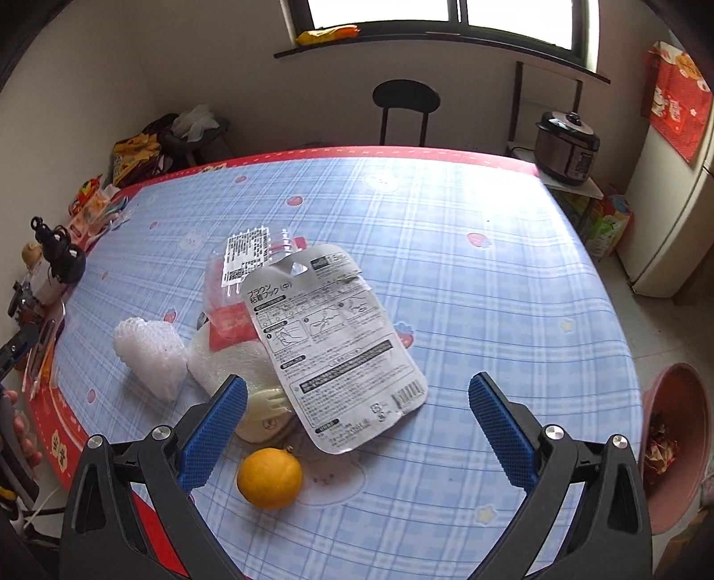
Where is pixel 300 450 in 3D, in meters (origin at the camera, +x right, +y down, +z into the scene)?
(-0.047, 0.132, 0.207)

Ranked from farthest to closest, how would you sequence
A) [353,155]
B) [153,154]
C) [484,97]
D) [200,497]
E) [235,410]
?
[484,97], [153,154], [353,155], [200,497], [235,410]

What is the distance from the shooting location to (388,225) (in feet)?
1.118

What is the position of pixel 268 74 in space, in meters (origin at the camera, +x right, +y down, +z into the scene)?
(-0.394, -1.016, 0.901)

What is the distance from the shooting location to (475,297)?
0.864 feet

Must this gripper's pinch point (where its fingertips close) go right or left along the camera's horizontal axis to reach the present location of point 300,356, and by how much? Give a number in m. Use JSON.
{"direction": "left", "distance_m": 0.044}

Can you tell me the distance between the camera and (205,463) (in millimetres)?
68

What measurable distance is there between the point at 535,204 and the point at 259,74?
127.5 centimetres

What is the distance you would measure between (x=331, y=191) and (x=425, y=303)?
242 millimetres

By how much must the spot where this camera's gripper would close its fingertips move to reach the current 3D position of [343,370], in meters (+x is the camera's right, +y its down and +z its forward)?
(-0.010, 0.021, 0.082)

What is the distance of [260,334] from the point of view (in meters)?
0.216

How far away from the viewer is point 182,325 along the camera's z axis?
0.303 m

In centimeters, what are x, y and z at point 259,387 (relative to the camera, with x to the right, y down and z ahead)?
(-8.3, 7.9, 22.1)

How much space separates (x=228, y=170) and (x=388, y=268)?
472mm

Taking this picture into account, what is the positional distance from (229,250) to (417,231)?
0.733 ft

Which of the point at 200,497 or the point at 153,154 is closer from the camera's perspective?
the point at 200,497

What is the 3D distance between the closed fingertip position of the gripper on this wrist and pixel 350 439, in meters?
0.088

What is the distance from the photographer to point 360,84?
3.099ft

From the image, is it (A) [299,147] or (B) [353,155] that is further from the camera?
(A) [299,147]

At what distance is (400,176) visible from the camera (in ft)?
1.319

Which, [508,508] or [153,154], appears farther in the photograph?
[153,154]

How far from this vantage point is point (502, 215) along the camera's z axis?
12.75 inches

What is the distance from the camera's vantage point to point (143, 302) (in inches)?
13.47

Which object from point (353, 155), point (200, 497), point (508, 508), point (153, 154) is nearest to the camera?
point (508, 508)

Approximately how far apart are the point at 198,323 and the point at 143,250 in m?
0.304

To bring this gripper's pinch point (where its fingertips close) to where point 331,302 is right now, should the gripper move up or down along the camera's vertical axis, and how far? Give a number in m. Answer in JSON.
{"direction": "up", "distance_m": 0.032}

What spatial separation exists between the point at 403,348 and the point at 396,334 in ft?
0.045
